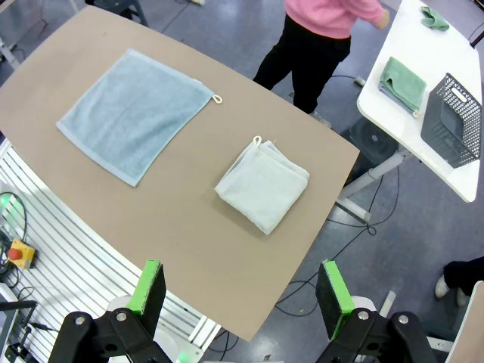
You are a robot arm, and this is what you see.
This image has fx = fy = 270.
For the cloth seen at (x=262, y=183), the width is 6.7 inches.
The camera is separated from the green towel seen at (x=401, y=83) by 31.8 inches.
Taking depth into account, the green towel seen at (x=401, y=83) and the basket seen at (x=454, y=103) are 12.9 inches apart.
Of the cloth seen at (x=262, y=183) and the basket, the one with the larger depth is the basket.
